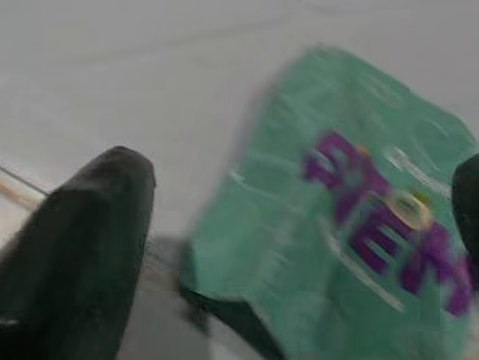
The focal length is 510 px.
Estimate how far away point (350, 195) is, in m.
0.121
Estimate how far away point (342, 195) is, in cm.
12.1
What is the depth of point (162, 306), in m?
0.108
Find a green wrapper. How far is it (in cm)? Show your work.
Pixel: (360, 227)
Endpoints: (223, 176), (472, 311)
Size in the image = √((472 − 223)² + (311 − 176)²) = 283 px
Actual size ≈ 6.6 cm
Distance = focal length × actual size / size in the image = 510 × 6.6 / 283 = 11.9 cm
